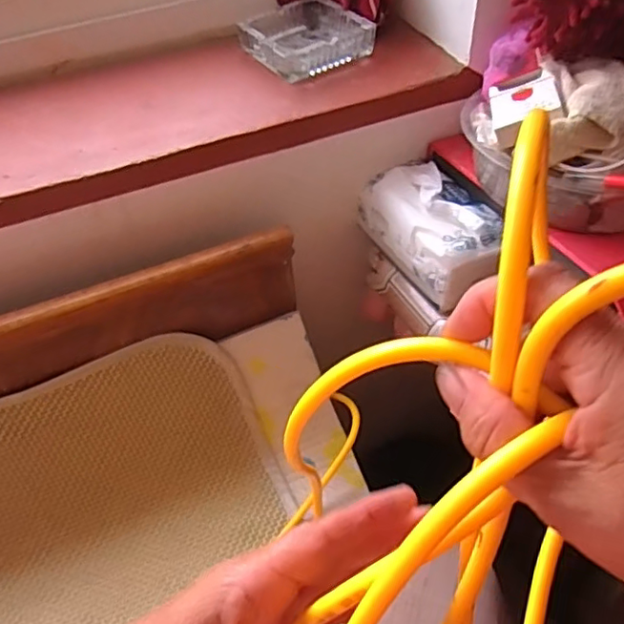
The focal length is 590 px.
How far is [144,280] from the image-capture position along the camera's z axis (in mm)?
564

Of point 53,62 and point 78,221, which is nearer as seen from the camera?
point 78,221

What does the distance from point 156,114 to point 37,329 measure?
9.69 inches

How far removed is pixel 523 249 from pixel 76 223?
497 mm

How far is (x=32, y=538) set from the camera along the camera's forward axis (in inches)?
23.75

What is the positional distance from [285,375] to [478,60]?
39.1 cm

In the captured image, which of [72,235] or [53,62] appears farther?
[53,62]

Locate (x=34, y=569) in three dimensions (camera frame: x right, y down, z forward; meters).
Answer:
(-0.288, 0.267, 0.600)

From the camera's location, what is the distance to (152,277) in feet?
1.856

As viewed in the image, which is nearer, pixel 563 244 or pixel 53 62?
pixel 563 244

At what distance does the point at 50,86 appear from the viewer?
2.174ft

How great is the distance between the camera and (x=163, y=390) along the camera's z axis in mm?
631

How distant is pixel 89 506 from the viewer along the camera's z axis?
0.622 m

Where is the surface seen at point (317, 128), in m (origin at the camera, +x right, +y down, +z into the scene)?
(0.005, -0.187, 0.607)

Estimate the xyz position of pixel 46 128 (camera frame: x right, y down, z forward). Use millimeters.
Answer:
(-268, -185, 593)

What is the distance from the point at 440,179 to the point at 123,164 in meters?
0.322

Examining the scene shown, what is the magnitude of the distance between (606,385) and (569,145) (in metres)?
0.411

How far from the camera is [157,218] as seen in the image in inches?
24.67

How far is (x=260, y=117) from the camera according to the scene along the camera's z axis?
1.960 ft

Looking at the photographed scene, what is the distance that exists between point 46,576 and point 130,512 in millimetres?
103

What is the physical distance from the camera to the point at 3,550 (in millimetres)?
593
